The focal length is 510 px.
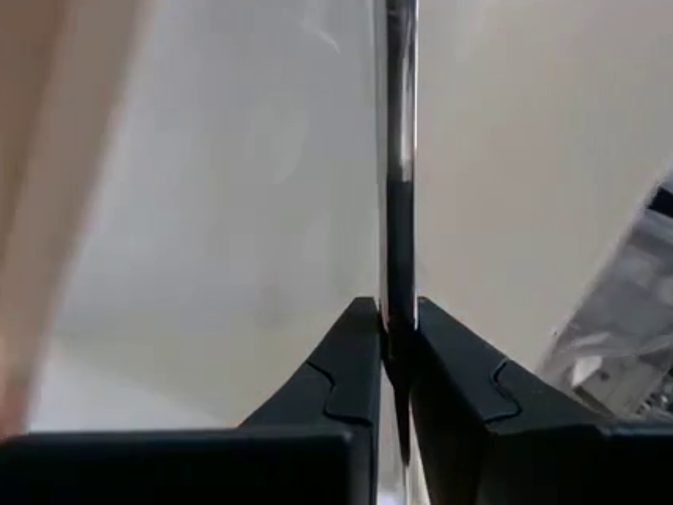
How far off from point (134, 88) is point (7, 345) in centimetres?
8.2

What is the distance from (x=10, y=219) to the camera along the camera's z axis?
13.0cm

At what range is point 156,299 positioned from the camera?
0.537ft

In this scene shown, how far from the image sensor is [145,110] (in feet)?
0.427

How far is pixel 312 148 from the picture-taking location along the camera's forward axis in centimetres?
16.6

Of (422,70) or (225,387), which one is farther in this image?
(225,387)

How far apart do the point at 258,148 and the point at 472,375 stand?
105mm

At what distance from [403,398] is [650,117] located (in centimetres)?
10.5

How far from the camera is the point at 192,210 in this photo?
153mm

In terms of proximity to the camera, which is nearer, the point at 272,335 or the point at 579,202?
the point at 579,202

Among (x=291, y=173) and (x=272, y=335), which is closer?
(x=291, y=173)

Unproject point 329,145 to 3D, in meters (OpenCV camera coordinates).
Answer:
(-0.002, -0.035, 0.169)

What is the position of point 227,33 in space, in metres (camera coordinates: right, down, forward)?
(-0.028, -0.056, 0.131)

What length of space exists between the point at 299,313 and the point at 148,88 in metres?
0.108

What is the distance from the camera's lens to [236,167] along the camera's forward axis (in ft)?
0.503

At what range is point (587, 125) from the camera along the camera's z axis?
0.148 m

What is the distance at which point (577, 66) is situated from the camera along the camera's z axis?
15.0cm

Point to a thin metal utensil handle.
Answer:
(398, 147)
